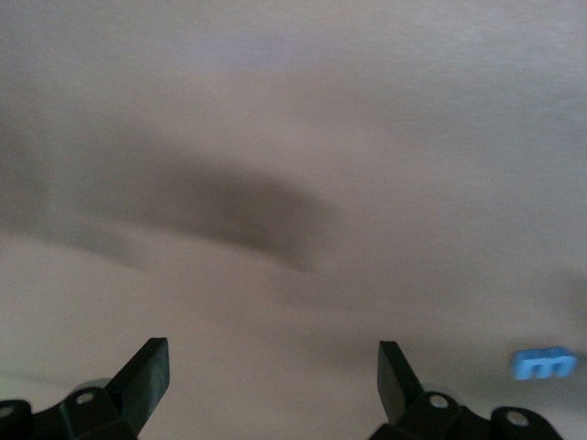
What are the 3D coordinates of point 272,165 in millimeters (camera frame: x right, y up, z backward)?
(-11, 28, -173)

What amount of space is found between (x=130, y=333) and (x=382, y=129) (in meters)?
0.20

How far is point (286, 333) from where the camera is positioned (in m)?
0.24

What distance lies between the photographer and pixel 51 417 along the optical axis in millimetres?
102

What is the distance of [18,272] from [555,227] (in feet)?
1.01

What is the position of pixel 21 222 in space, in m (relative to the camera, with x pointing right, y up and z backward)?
(-0.148, 0.001, -0.189)

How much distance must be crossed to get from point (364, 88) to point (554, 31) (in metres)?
0.08

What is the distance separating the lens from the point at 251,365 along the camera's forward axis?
255 millimetres

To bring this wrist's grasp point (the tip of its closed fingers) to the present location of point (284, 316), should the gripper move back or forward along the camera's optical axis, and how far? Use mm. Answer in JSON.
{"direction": "forward", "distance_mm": 65}

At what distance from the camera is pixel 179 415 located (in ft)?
0.95

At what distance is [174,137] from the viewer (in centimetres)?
16.5

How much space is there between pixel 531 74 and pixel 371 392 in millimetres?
235

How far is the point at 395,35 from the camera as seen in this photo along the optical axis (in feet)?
0.47

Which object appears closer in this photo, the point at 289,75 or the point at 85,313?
the point at 289,75

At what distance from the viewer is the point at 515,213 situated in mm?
188

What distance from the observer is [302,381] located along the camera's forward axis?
26.6cm

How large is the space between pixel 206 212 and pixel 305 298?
81 mm

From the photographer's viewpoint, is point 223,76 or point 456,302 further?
point 456,302

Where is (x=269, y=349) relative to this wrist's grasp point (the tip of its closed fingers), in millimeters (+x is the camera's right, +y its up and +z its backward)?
(-9, -25, -82)

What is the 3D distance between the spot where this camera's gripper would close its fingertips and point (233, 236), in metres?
0.07

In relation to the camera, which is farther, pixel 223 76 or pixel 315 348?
pixel 315 348

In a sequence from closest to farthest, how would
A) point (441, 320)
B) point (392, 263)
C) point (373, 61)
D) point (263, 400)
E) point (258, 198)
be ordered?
point (373, 61), point (258, 198), point (392, 263), point (441, 320), point (263, 400)

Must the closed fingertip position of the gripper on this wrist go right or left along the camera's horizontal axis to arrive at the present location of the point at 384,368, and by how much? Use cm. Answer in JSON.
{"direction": "right", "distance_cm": 4.4}

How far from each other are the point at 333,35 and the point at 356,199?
7.7cm

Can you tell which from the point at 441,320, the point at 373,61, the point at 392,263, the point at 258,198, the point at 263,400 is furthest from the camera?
the point at 263,400

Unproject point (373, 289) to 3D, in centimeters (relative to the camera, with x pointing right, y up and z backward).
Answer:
(4.7, -4.0, -21.7)

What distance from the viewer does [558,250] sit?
202mm
